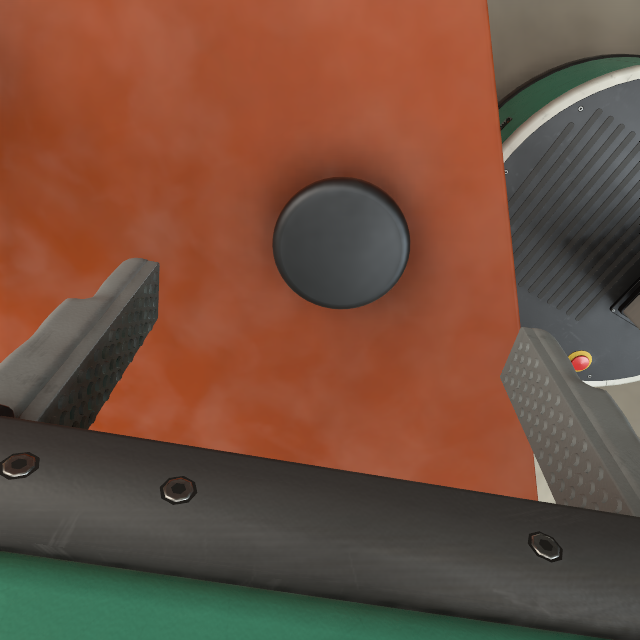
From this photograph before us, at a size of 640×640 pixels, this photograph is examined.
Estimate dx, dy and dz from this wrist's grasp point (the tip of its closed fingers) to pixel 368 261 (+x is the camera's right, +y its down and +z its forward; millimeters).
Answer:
(14, -24, 48)

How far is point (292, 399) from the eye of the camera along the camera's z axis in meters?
0.28

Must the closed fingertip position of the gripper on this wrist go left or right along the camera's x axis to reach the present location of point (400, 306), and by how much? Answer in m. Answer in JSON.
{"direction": "right", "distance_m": 0.032}

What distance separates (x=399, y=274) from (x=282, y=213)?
0.05m

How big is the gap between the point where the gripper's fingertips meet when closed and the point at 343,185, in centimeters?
6.2

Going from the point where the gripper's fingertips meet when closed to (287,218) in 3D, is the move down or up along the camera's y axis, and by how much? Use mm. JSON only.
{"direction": "up", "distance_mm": 40}

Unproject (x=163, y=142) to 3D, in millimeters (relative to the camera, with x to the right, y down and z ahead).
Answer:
(-64, -72, 215)

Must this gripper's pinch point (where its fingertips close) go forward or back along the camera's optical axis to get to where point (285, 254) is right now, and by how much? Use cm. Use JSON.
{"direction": "forward", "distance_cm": 4.8}

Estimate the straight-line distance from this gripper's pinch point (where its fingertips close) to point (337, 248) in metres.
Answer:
0.05

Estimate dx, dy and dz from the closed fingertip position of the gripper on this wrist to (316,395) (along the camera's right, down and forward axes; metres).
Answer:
(-0.007, 0.039, 0.109)

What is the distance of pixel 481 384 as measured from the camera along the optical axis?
0.872 feet

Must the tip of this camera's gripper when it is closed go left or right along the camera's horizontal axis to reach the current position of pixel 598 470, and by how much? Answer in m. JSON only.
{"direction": "right", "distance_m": 0.053}

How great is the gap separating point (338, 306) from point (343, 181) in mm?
52

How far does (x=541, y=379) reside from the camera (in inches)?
5.62

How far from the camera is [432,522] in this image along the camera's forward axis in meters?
0.07

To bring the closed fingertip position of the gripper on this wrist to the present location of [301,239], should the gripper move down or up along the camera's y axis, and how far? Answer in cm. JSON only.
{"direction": "up", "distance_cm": 3.3}

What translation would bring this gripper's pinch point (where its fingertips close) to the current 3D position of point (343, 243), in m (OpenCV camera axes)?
(0.004, -0.031, 0.044)

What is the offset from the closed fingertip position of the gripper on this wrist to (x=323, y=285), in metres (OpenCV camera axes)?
(-0.004, -0.015, 0.054)

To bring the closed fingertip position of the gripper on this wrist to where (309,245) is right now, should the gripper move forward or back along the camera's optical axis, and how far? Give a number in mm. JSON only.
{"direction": "forward", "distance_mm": 45}

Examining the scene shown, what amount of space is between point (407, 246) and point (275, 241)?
0.05 m
